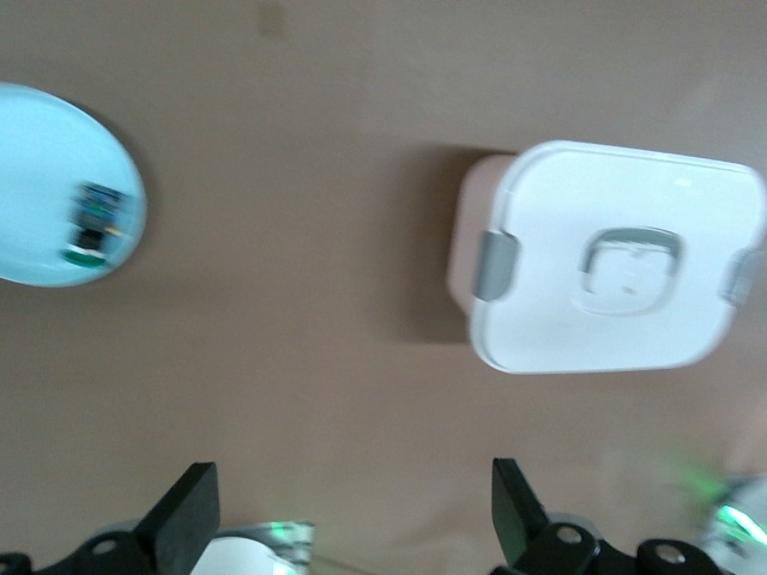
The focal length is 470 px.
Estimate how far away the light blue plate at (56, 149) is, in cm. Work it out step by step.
True size ≈ 17.1 cm
Edges: (73, 107), (73, 284)
Apparent size = 284 − 107 = 177 px
Distance = focal length × true size / apparent size = 470 × 17.1 / 177 = 45.4 cm
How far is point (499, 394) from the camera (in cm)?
69.0
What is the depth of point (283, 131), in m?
0.49
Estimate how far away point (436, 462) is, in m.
0.70
